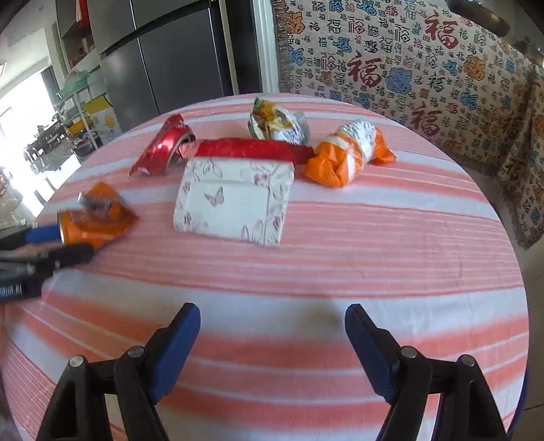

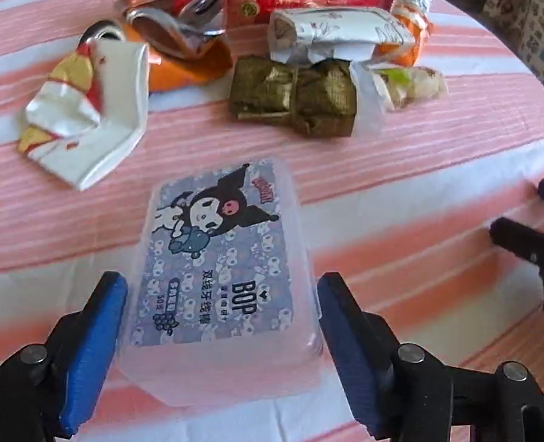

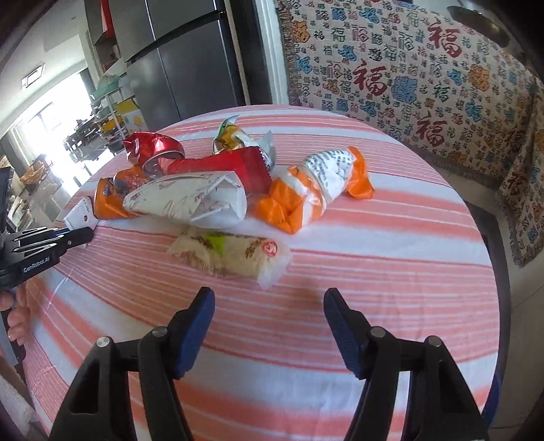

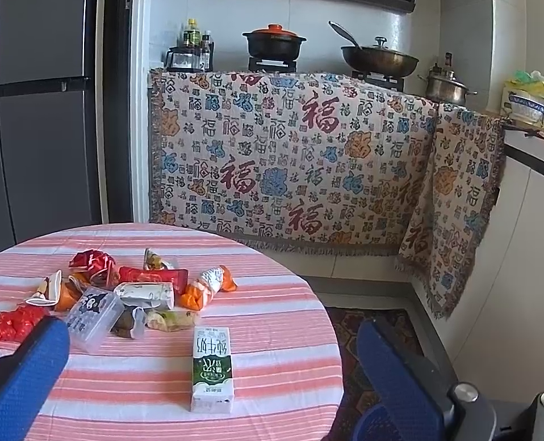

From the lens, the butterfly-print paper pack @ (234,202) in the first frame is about 14.9 centimetres away.
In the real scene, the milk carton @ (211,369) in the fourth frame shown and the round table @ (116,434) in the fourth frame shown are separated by 13.2 centimetres, point to point.
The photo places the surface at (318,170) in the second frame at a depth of 19.5 centimetres.
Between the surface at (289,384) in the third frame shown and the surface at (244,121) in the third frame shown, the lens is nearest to the surface at (289,384) in the third frame shown.
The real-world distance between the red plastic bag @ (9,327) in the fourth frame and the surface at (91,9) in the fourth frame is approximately 102.4 centimetres.
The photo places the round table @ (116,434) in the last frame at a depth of 28.4 centimetres.
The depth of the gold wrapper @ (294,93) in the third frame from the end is 20.1 centimetres.
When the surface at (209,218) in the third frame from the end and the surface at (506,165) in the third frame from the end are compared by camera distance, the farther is the surface at (506,165) in the third frame from the end.
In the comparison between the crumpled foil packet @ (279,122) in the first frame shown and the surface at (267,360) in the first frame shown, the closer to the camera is the surface at (267,360) in the first frame shown.
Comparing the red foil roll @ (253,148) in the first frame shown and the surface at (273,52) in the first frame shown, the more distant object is the surface at (273,52) in the first frame shown.
